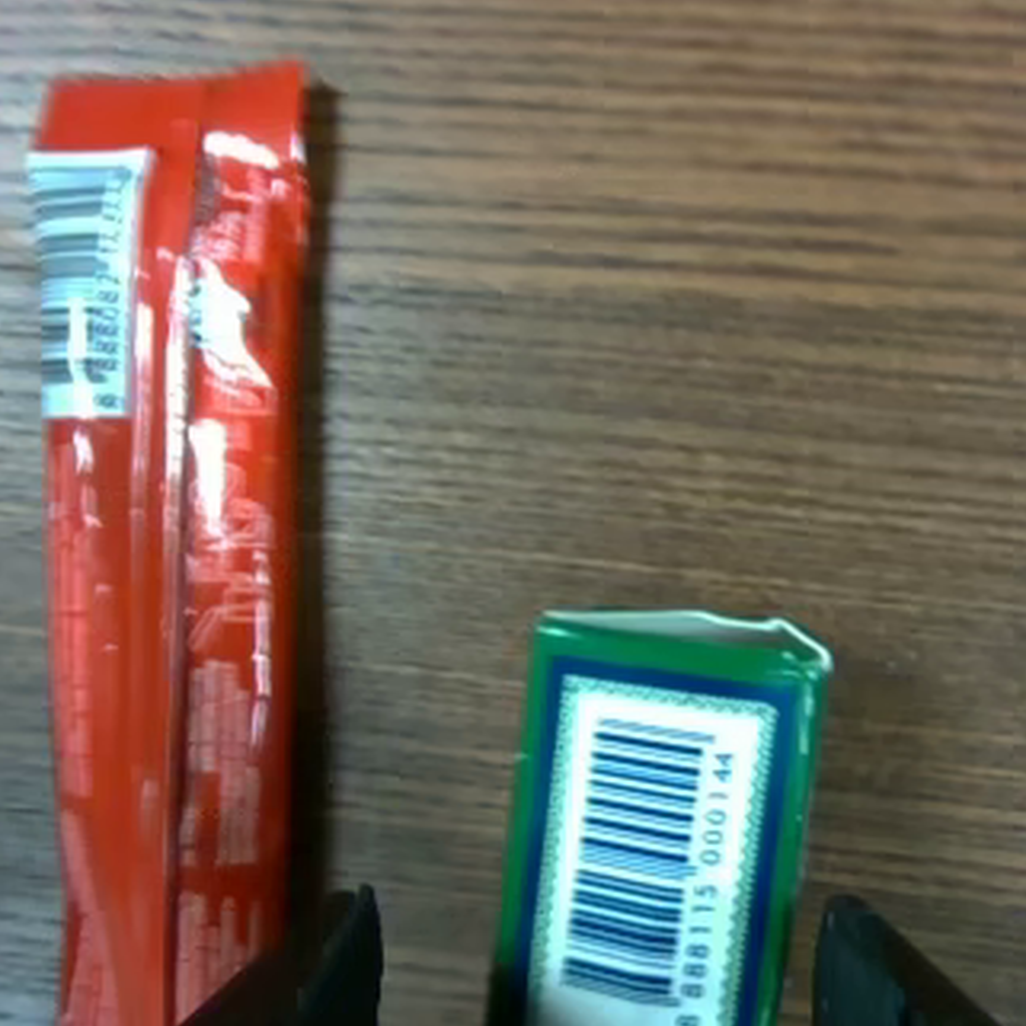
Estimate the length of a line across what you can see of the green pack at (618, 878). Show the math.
Actual span ≈ 2.4 cm
Endpoints: (505, 864), (790, 900)
Apparent span = √((790 − 505)² + (900 − 864)²) = 287 px
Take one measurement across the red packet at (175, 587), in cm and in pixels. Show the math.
Actual span ≈ 2.8 cm
Endpoints: (51, 591), (294, 584)
Apparent span = √((294 − 51)² + (591 − 584)²) = 243 px
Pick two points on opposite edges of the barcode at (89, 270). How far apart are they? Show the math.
Actual span ≈ 3.1 cm
Endpoints: (89, 155), (89, 413)
Apparent span = 413 − 155 = 258 px
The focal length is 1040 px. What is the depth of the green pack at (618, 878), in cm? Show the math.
Distance = focal length × actual span ÷ apparent span = 1040 × 2.4 ÷ 287 = 8.7 cm
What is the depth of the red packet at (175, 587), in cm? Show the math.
Distance = focal length × actual span ÷ apparent span = 1040 × 2.8 ÷ 243 = 12.0 cm
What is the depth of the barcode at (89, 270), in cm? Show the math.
Distance = focal length × actual span ÷ apparent span = 1040 × 3.1 ÷ 258 = 12.5 cm
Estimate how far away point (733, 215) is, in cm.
11.9
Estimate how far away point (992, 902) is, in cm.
11.7
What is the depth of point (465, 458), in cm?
12.2
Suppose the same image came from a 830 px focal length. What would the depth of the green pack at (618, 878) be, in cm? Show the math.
Distance = focal length × actual span ÷ apparent span = 830 × 2.4 ÷ 287 = 6.9 cm
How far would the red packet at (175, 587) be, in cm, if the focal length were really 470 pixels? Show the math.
Distance = focal length × actual span ÷ apparent span = 470 × 2.8 ÷ 243 = 5.4 cm
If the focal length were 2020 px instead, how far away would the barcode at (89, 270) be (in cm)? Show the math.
Distance = focal length × actual span ÷ apparent span = 2020 × 3.1 ÷ 258 = 24.3 cm
